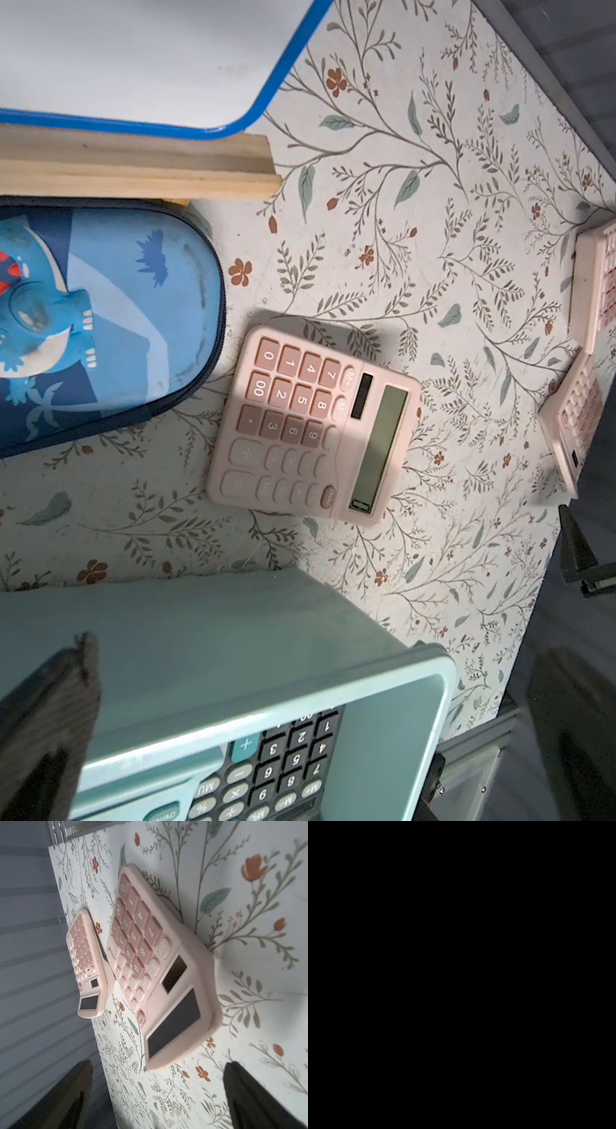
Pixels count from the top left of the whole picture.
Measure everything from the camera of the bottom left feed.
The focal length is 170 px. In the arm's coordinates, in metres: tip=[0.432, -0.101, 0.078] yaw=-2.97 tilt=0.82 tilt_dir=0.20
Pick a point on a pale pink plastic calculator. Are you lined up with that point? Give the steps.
Pale pink plastic calculator: at (161, 970)
Where the gripper would land if lowered straight down: (187, 1045)
Offset right in the image: about -0.044 m
Offset up in the image: about 0.027 m
Image right, in the arm's axes = (cos(yaw), sin(yaw)) = (cos(-2.97), sin(-2.97)) = (-0.985, -0.171)
Image up, in the arm's axes = (-sin(yaw), cos(yaw)) = (0.171, -0.985)
Move = offset right * image right + offset up * image up = -0.044 * (-0.985, -0.171) + 0.027 * (0.171, -0.985) = (0.048, -0.019) m
Goal = tip + move = (0.432, -0.101) + (0.048, -0.019) = (0.480, -0.120) m
Distance to move = sqrt(0.048^2 + (-0.019)^2) = 0.052 m
Lined up (within 0.02 m)? 0.052 >= 0.02, so no
